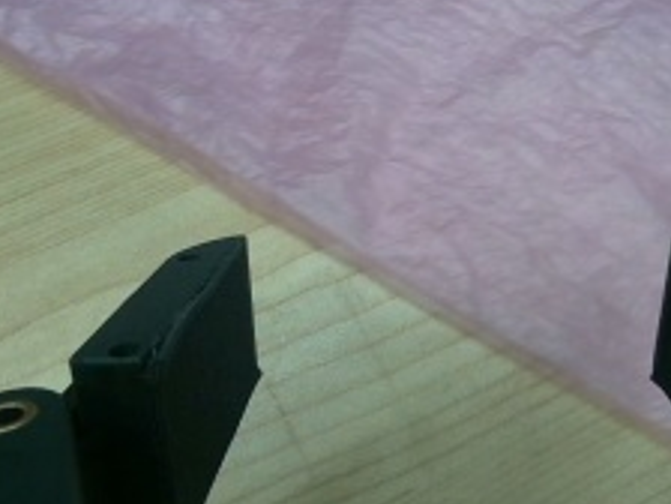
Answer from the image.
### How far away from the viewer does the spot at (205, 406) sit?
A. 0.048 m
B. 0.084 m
B

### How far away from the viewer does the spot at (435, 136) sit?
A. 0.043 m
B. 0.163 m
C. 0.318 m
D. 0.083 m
B

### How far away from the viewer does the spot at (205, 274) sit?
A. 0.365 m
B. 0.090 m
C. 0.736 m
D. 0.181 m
B

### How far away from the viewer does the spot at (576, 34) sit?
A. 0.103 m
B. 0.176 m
B

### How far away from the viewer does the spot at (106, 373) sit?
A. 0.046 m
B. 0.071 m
B

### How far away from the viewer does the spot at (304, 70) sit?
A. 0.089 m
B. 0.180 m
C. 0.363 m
B

